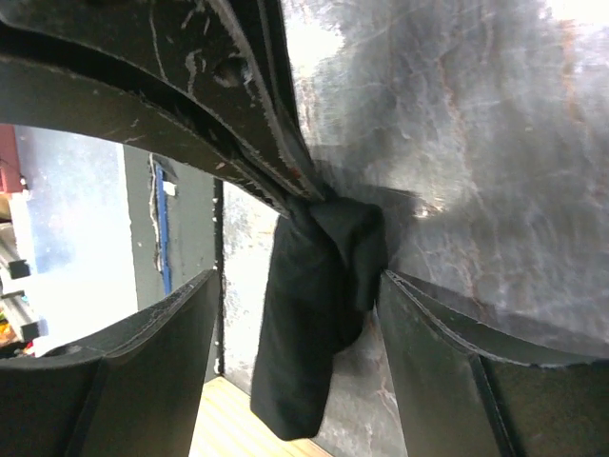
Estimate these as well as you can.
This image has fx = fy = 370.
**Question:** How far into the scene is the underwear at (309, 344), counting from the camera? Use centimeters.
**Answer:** 14.8 cm

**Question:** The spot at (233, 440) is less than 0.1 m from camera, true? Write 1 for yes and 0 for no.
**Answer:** 0

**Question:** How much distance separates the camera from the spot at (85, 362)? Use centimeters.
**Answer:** 6.2 cm

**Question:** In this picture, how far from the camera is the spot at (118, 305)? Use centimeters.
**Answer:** 35.3 cm

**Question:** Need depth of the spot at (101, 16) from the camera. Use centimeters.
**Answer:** 5.2 cm

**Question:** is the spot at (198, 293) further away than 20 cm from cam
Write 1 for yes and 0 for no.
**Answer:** 0

